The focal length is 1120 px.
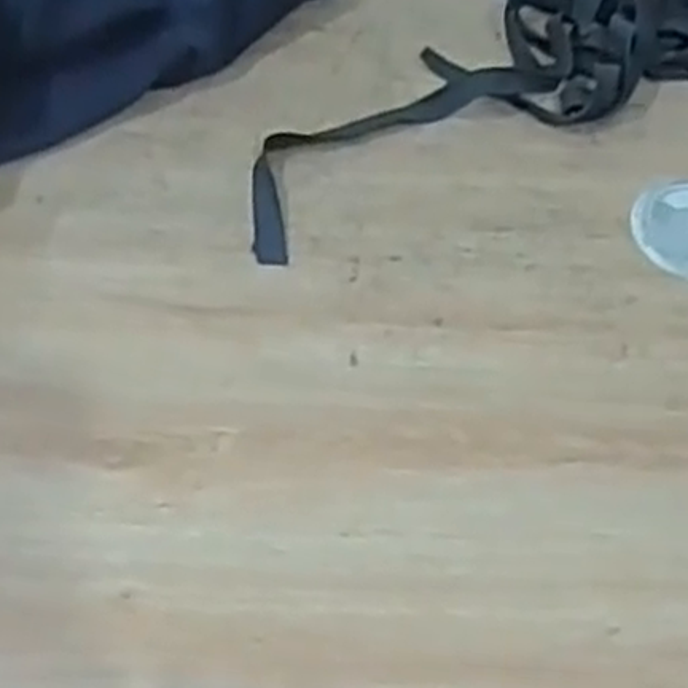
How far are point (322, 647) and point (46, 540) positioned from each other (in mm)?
122

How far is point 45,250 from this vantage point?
54.0 cm

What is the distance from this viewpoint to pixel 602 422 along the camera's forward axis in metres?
0.50

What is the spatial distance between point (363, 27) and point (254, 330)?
0.704 ft

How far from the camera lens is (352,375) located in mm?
507

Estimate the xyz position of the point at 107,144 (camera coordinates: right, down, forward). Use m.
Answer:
(-0.121, -0.101, 0.587)

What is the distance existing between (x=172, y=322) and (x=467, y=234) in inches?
5.95

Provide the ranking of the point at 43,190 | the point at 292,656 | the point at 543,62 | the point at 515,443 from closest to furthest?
1. the point at 292,656
2. the point at 515,443
3. the point at 43,190
4. the point at 543,62

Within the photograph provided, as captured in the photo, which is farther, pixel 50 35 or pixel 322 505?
pixel 50 35

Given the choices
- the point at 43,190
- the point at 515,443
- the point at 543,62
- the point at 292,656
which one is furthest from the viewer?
the point at 543,62

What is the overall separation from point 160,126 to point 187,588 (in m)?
0.26

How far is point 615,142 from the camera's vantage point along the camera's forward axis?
599mm

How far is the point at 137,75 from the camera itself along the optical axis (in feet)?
1.95

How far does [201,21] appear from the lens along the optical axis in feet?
1.94

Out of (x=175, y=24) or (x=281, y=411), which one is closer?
(x=281, y=411)

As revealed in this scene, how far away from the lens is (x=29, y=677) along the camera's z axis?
422 mm

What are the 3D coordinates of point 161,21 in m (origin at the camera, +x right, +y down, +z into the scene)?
(-0.094, -0.165, 0.596)

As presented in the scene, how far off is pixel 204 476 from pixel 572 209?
0.23m

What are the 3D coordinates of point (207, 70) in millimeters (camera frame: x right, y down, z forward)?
(-72, -144, 611)

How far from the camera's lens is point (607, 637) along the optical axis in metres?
0.44

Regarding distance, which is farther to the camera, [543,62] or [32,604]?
[543,62]

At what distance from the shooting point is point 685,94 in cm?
62.7

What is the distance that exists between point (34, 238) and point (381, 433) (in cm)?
19.6
